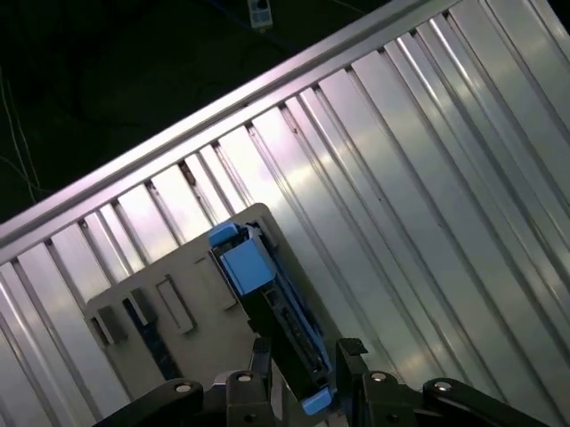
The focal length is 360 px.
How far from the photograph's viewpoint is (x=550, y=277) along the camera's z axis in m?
0.355

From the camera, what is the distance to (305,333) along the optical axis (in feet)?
0.699

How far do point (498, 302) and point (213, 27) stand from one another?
121.9cm

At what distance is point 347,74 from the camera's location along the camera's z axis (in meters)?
0.368

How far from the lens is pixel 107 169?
14.32 inches

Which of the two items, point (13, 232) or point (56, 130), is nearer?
point (13, 232)

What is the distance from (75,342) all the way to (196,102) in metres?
0.993

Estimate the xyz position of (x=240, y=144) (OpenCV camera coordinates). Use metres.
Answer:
(-0.044, -0.075, 0.365)

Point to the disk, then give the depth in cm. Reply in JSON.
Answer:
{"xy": [277, 303], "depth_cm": 20.3}

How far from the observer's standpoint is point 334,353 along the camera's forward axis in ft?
1.136

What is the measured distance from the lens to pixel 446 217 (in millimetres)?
359

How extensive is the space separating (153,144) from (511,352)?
42.1cm

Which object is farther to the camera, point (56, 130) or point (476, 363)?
point (56, 130)

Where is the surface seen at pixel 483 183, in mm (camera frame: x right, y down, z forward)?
(206, -35, 361)

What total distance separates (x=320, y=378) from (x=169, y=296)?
19.2 cm

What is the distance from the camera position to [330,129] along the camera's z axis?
0.366m

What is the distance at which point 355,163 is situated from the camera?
363 millimetres

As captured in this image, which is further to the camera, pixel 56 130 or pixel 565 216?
pixel 56 130
